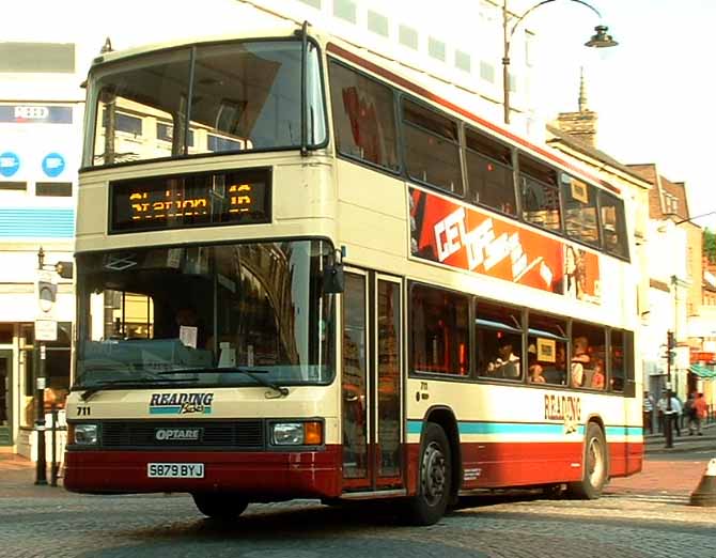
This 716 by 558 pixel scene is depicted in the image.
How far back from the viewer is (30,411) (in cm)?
3070

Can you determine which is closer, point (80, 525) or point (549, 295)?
point (80, 525)

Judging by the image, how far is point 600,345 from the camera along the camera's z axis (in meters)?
19.1

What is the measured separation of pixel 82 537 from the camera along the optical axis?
12.7 metres

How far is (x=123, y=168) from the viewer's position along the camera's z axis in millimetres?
12664

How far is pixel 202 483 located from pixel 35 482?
11.8 meters

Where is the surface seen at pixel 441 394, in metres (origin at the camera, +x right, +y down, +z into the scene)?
(0.88, 1.21, 14.20)

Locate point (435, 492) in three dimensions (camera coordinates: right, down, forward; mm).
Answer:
(792, 2180, 13906)

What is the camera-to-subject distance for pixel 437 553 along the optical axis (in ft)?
36.9

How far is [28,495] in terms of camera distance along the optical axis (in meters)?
20.2

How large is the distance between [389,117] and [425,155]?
845 mm

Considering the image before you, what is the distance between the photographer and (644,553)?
452 inches

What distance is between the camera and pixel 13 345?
3084 cm

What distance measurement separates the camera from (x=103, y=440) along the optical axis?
1210cm

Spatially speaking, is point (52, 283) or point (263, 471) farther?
point (52, 283)

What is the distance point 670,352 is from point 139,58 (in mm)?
32947

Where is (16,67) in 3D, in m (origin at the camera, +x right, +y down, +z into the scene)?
(-7.39, -4.57, 29.44)

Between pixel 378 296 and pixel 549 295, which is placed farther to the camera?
pixel 549 295

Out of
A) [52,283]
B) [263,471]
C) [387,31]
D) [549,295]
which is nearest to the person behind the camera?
[263,471]

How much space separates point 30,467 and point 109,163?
15869 mm

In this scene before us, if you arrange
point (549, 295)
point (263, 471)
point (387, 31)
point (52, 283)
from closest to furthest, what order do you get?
point (263, 471), point (549, 295), point (52, 283), point (387, 31)

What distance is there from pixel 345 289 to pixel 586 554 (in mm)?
3123

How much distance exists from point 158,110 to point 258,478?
12.2ft
